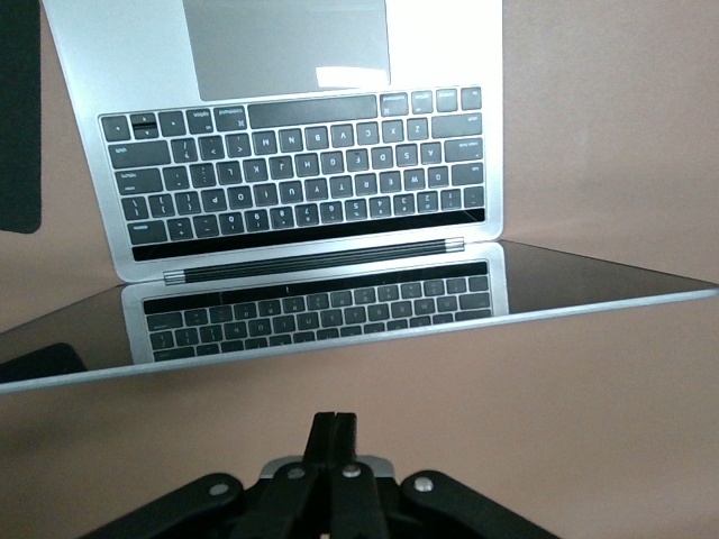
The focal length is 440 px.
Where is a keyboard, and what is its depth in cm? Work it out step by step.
Location: (255, 168)
Endpoints: (117, 187), (483, 146)
Size in pixels = √((483 − 117)² + (187 − 146)²) = 368 px
True size ≈ 27.0 cm
Depth = focal length × true size ÷ size in pixels = 440 × 27.0 ÷ 368 = 32.3 cm
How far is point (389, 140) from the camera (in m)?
0.323
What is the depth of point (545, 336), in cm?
39.2
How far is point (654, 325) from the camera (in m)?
0.404
